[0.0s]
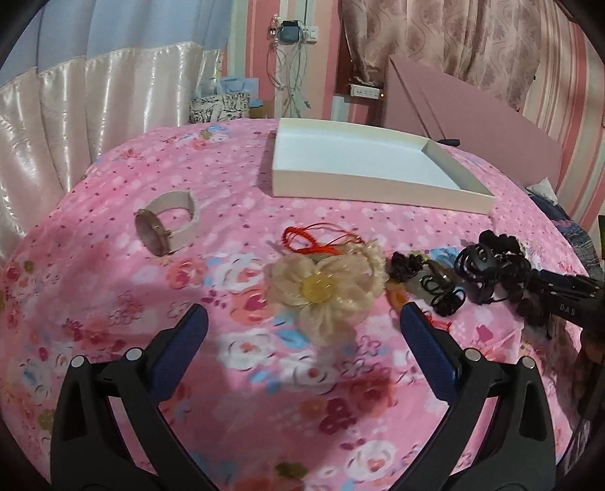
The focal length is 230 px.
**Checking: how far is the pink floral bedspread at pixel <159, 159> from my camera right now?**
Along the camera's viewing axis, the pink floral bedspread at pixel <159, 159> is 30.4 centimeters out.

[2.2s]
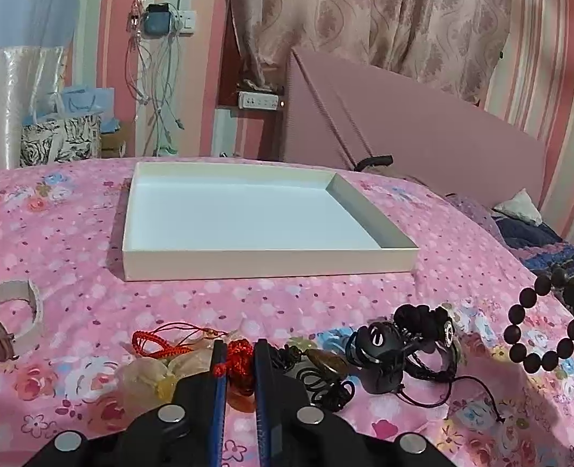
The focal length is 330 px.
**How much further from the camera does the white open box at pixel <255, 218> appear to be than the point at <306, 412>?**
The front-to-back separation from the point at <306, 412> back to the white open box at pixel <255, 218> is 36.1 centimeters.

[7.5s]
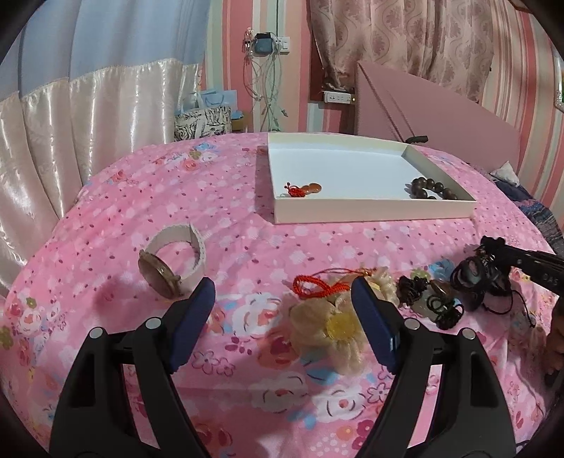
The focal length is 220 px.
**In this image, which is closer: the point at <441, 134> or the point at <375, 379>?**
Of the point at <441, 134> and the point at <375, 379>, nearest the camera position is the point at <375, 379>.

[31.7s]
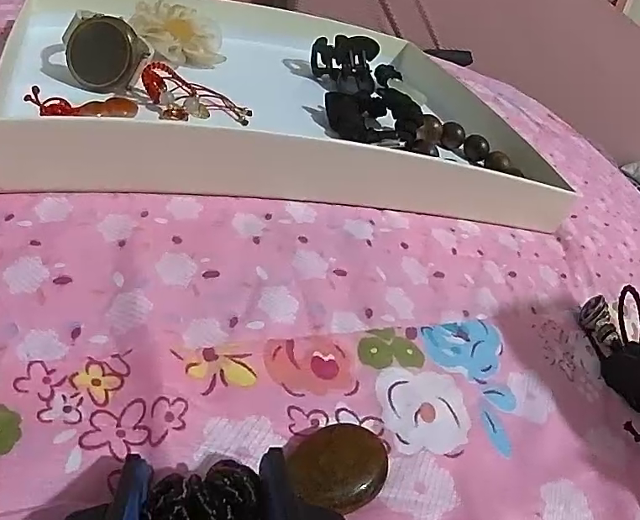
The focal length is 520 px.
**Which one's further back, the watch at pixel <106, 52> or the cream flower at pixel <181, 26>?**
Of the watch at pixel <106, 52> and the cream flower at pixel <181, 26>, the one sitting further away is the cream flower.

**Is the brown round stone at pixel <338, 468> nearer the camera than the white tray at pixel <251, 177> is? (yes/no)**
yes

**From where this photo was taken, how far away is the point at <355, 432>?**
The image puts the point at <355, 432> at a depth of 13.9 centimeters.

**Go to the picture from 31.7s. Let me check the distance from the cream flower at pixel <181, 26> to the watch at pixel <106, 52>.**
The straight-line distance between the cream flower at pixel <181, 26> and the watch at pixel <106, 52> is 8.1 centimeters.

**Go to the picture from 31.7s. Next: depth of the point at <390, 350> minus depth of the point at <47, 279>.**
The point at <390, 350> is more remote from the camera than the point at <47, 279> by 2.8 centimeters.

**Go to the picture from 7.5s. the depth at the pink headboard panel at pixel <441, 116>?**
The pink headboard panel at pixel <441, 116> has a depth from the camera of 95.5 centimeters.

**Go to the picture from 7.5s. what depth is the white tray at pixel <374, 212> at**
Measured from the camera, the white tray at pixel <374, 212> is 24.1 centimeters away.

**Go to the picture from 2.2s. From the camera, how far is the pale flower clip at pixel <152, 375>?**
The camera is separated from the pale flower clip at pixel <152, 375> by 17.7 centimeters.

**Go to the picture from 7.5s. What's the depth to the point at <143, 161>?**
The distance from the camera to the point at <143, 161> comes out to 36.9 centimeters.

